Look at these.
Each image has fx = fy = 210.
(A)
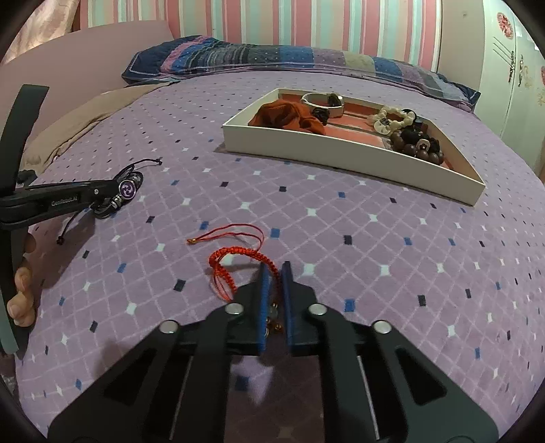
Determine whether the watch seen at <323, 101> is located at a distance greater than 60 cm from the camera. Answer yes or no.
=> No
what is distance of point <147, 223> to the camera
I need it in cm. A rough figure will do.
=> 16
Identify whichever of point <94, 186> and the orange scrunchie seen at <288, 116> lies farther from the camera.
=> orange scrunchie seen at <288, 116>
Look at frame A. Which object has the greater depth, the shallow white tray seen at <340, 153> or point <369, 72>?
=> point <369, 72>
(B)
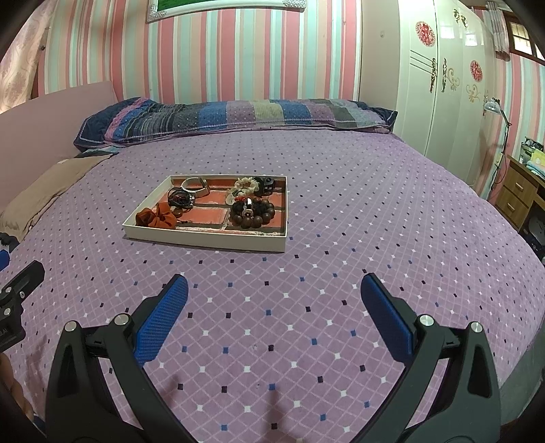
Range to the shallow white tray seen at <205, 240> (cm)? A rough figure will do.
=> 35
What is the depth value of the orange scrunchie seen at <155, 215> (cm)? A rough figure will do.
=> 37
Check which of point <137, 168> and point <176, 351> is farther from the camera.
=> point <137, 168>
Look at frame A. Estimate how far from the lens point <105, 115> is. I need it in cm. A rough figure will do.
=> 49
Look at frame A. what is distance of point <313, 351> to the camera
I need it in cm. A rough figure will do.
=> 6
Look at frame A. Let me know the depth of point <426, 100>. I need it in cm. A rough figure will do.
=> 65
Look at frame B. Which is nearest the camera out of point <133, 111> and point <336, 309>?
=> point <336, 309>
